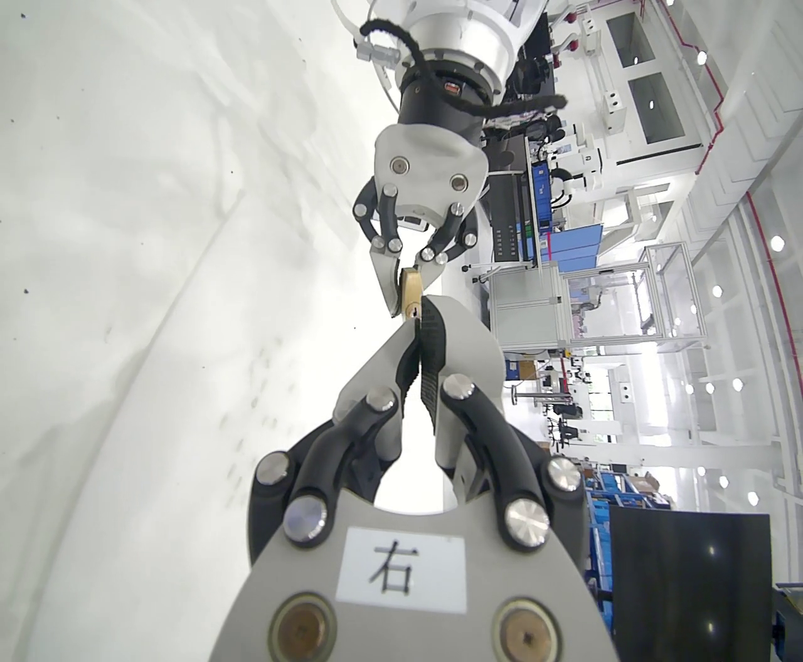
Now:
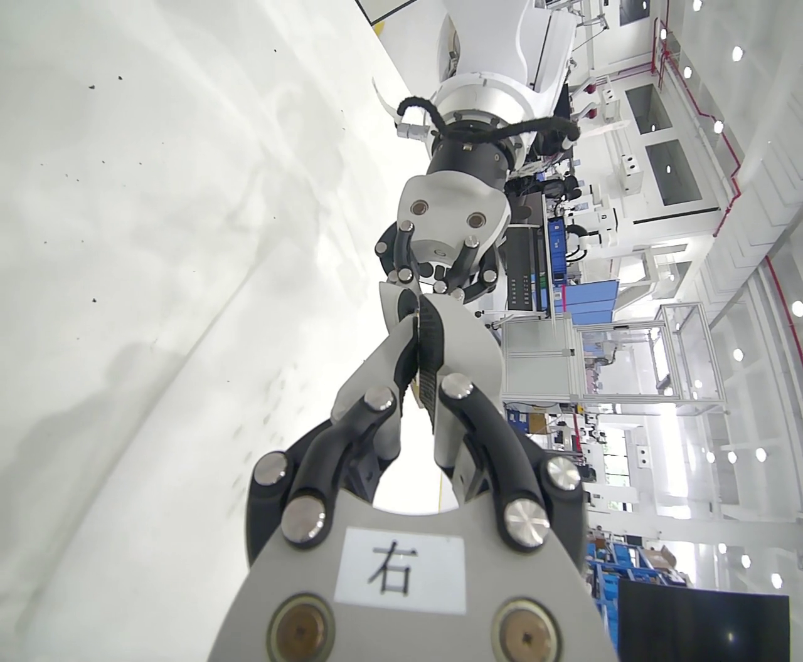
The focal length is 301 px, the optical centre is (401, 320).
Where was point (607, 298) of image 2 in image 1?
[591, 243]
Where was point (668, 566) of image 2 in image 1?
[652, 490]
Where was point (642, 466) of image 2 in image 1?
[625, 401]
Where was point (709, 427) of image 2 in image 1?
[688, 361]
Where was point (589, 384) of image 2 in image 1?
[575, 329]
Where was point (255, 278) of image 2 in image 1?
[220, 245]
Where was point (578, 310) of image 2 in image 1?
[563, 257]
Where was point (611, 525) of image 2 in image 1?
[597, 456]
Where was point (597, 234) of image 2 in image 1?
[582, 177]
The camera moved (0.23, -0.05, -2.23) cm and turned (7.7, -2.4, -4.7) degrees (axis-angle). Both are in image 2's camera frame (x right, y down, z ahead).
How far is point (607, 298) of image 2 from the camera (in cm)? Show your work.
Match in image 1: (591, 243)
Lens distortion: small
With the camera's turn undone = (591, 243) rotated by (-7.7, 2.4, 4.7) degrees = (609, 300)
Shift in x = 609 − 607 = 2 px, too small to triangulate
Depth by eye ≈ 608.7 cm
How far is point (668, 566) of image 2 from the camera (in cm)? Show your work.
Match in image 1: (652, 490)
Lens distortion: too large to triangulate
Depth by eye ≈ 365.9 cm
